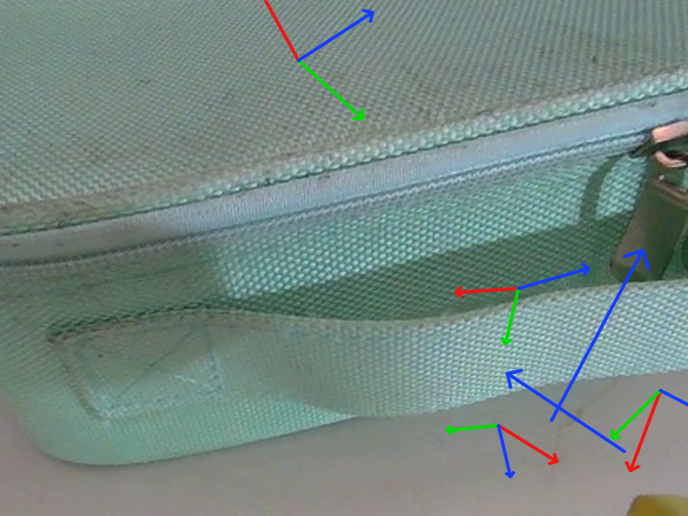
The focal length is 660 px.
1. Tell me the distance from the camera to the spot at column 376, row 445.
The depth is 16.9 cm.
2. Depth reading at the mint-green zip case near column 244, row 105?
12.1 cm, roughly.
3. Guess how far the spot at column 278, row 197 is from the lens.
10.8 cm from the camera.
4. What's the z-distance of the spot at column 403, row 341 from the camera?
It's about 12.1 cm away.
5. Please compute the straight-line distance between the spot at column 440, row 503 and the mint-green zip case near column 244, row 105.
approx 10.4 cm
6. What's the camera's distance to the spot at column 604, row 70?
That's 12.5 cm.
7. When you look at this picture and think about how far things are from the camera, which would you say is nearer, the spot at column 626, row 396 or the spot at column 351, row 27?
The spot at column 351, row 27 is in front.
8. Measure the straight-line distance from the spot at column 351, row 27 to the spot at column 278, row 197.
Somewhere around 5.1 cm.
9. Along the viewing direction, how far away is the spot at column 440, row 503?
Roughly 15.9 cm.
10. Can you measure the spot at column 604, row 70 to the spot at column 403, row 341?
It comes to 6.1 cm.
